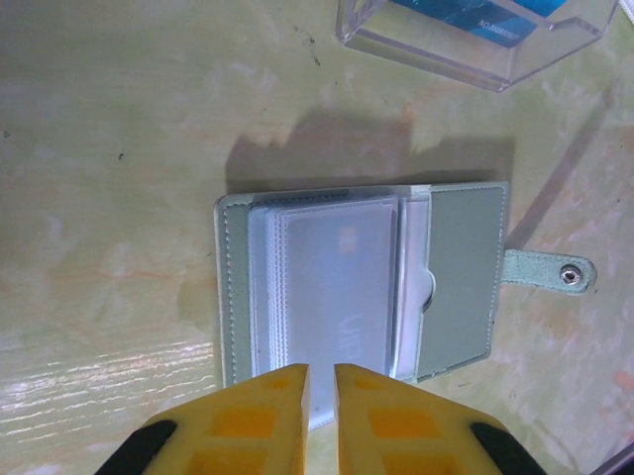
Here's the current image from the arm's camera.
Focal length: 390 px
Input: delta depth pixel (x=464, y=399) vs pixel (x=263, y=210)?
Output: Pixel (x=464, y=399) sits 10.2 centimeters further back.
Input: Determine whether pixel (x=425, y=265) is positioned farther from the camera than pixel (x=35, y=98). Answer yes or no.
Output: yes
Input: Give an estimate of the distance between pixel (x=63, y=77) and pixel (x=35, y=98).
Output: They're about 1.0 centimeters apart.
